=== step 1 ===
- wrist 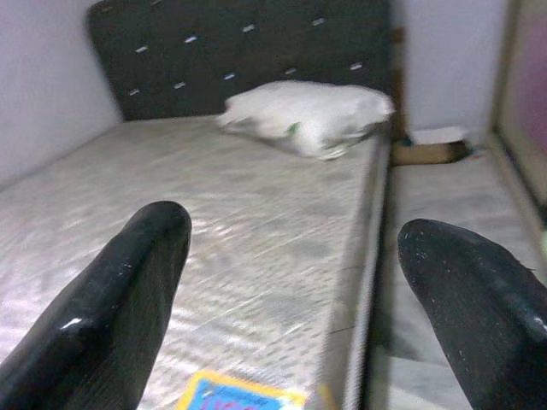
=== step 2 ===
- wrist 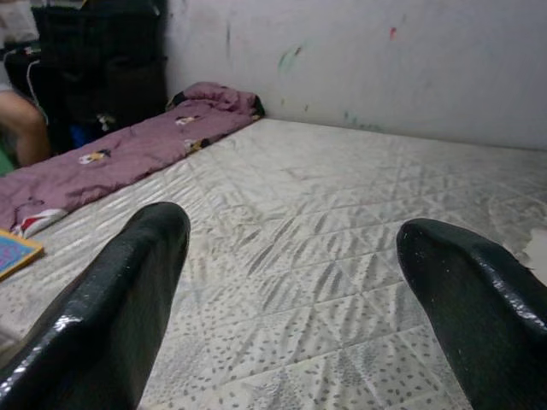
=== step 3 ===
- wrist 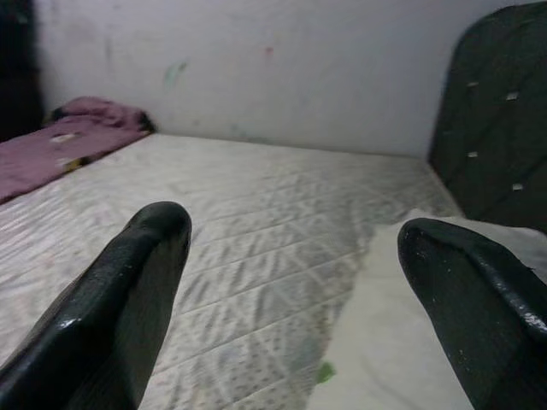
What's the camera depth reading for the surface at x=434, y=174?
1286 mm
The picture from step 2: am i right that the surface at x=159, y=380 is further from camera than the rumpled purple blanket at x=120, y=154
no
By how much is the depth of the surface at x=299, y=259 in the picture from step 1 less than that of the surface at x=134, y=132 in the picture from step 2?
712 mm
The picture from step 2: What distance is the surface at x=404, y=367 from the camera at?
502 mm
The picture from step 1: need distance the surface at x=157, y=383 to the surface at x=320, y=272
323 mm
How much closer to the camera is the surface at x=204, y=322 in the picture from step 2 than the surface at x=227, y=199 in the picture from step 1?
361 mm
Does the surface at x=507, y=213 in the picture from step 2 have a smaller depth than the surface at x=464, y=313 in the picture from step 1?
no
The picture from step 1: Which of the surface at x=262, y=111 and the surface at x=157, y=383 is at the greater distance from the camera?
the surface at x=262, y=111
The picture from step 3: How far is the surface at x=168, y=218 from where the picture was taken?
91 mm
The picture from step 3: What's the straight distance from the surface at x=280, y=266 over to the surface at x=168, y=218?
691 mm
